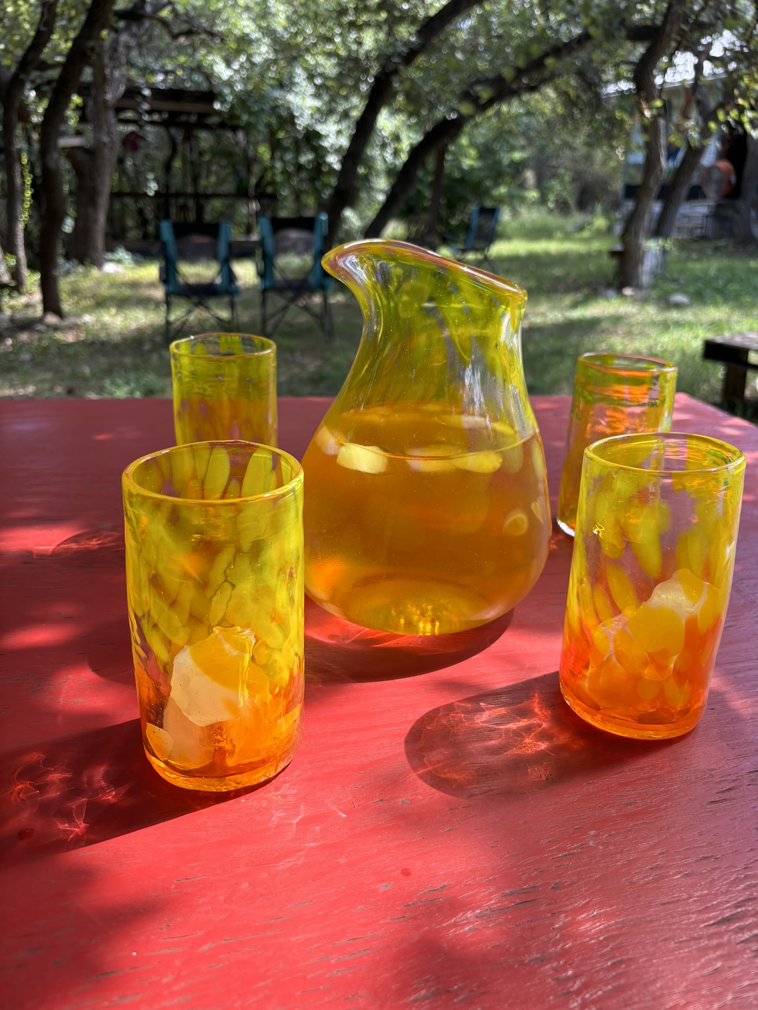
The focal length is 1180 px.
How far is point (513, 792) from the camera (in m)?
0.571
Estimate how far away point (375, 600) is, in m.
0.661
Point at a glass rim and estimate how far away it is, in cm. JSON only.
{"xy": [214, 501], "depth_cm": 51.7}
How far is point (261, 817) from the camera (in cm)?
55.1
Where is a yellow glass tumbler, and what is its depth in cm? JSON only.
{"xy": [216, 611], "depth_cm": 54.4}
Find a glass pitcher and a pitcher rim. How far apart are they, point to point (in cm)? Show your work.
Glass pitcher: pixel (428, 451), depth ≈ 65.9 cm
Pitcher rim: pixel (429, 259), depth ≈ 64.3 cm
Gap in the image plane ≈ 10.5 cm
Depth gap = 65.9 - 64.3 = 1.6 cm
Straight-line distance = sqrt(gap in the image plane^2 + depth gap^2) = sqrt(10.5^2 + 1.6^2) = 10.6 cm
